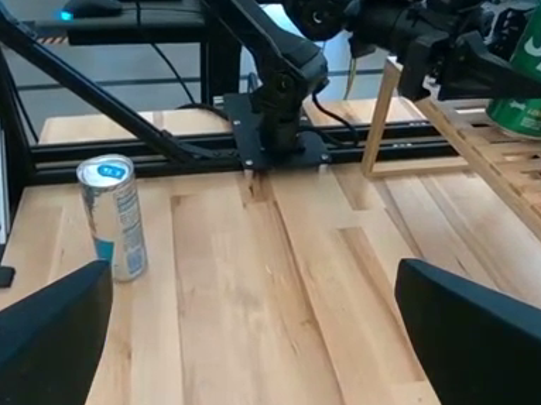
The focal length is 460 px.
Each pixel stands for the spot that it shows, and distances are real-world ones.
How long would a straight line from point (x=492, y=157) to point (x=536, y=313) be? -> I get 36.4 cm.
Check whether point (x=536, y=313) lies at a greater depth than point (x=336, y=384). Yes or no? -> no
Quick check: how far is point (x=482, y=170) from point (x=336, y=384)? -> That's roughly 22.5 cm.
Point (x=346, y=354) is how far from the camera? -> About 44.2 cm.
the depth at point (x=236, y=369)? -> Looks like 41.8 cm.
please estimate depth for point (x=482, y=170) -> The camera is 41.4 cm from point (x=482, y=170).
